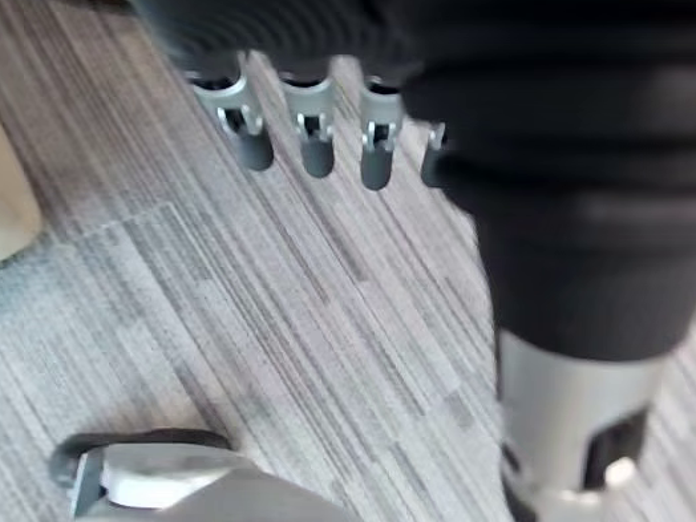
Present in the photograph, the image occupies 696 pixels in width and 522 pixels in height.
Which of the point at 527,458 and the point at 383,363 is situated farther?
the point at 383,363

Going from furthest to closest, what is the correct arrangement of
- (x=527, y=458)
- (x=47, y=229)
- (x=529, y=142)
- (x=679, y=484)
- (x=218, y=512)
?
(x=679, y=484), (x=47, y=229), (x=218, y=512), (x=527, y=458), (x=529, y=142)

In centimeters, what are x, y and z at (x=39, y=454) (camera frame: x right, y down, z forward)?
(-35.3, 22.2, 48.5)

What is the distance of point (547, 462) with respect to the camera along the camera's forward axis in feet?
0.217

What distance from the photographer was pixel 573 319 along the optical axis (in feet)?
0.171

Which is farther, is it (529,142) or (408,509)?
(408,509)

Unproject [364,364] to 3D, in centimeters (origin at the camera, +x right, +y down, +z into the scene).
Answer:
(2.5, 15.5, 60.2)

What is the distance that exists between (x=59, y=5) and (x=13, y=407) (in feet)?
1.790

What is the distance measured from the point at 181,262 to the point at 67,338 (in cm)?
15.5

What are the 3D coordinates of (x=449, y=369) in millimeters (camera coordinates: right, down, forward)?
(162, 174, 633)

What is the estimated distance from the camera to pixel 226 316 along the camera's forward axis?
56.8 cm

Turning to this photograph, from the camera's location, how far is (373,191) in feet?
2.209

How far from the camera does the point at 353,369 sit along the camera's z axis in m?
0.596

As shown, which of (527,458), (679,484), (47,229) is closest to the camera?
(527,458)

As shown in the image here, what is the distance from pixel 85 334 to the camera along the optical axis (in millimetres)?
521

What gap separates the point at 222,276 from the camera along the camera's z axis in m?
0.578

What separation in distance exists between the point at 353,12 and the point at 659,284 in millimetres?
57

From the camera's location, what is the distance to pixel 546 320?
0.179 feet

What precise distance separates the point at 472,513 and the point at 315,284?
1.355 ft

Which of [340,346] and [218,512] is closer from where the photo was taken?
[218,512]

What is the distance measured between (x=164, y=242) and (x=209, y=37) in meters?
0.533

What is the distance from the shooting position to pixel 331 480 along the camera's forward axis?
0.555 meters

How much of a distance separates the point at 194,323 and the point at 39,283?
18.4 centimetres
